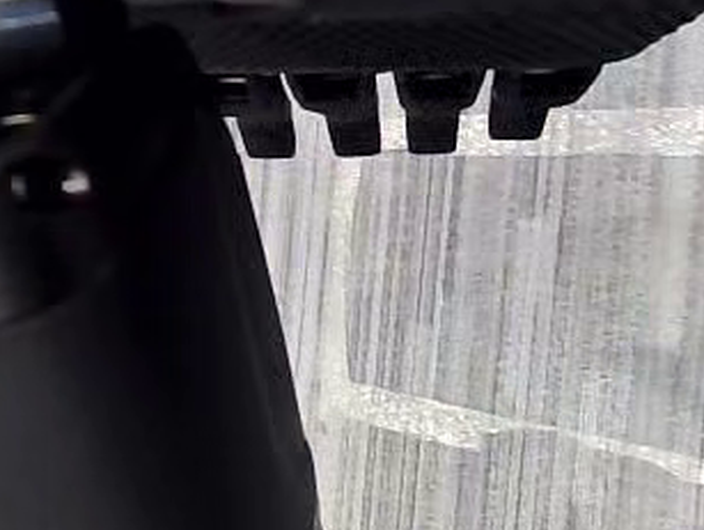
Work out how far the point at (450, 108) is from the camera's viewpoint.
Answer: 14.9 centimeters
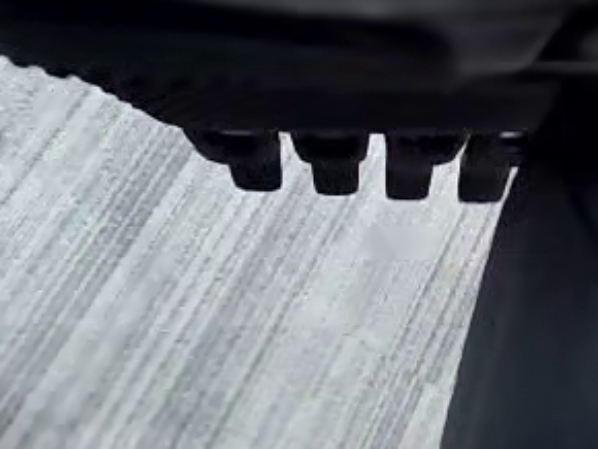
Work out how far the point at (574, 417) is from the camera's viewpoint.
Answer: 9.2 centimeters
